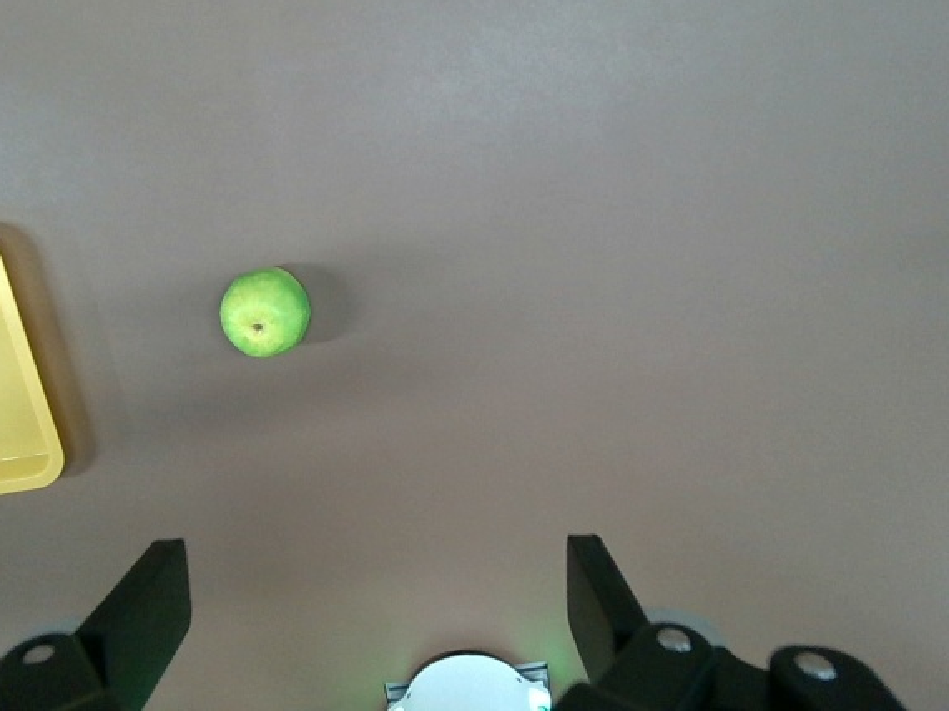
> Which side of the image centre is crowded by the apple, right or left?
Left
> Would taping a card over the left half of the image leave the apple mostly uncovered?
No
